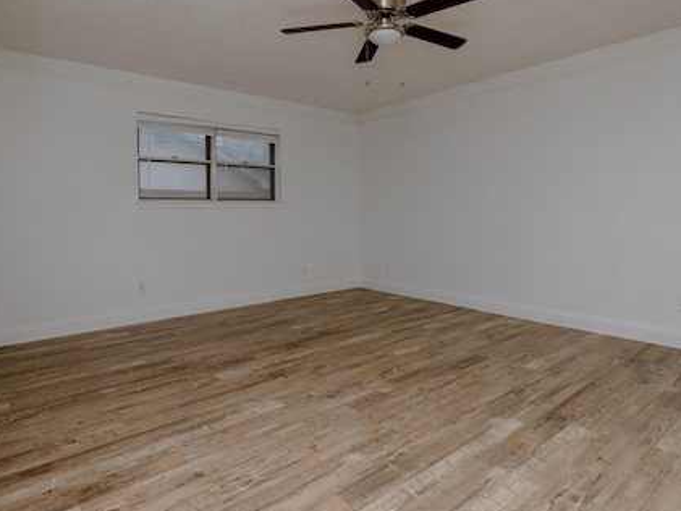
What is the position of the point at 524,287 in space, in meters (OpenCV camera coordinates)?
(1.87, 0.31, 4.32)

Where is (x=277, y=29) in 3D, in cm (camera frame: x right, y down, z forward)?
(-46, -168, 318)

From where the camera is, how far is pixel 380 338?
3.81m

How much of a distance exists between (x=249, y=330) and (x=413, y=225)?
7.90 feet

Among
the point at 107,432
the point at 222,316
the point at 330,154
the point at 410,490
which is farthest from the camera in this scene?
the point at 330,154

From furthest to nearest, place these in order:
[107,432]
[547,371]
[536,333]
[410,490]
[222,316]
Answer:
1. [222,316]
2. [536,333]
3. [547,371]
4. [107,432]
5. [410,490]

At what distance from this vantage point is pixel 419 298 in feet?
17.7

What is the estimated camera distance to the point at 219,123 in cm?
490

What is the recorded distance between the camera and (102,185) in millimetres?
4300

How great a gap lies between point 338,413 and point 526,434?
0.98 meters

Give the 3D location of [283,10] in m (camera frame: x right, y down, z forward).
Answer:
(-0.37, -1.63, 2.84)

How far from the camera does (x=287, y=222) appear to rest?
5560mm

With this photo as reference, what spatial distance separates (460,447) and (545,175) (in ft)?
9.65

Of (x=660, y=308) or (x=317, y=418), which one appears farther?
(x=660, y=308)

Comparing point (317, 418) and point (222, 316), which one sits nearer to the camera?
point (317, 418)

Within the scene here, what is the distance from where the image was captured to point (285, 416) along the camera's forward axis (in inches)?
98.3

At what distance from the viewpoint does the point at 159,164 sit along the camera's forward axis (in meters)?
4.68

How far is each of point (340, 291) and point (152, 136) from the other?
2.90 meters

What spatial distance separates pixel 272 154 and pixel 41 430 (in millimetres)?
3758

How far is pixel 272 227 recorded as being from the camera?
17.8ft

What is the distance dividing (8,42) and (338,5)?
8.92 ft

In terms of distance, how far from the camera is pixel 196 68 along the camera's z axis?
162 inches

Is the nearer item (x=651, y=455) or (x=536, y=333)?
(x=651, y=455)
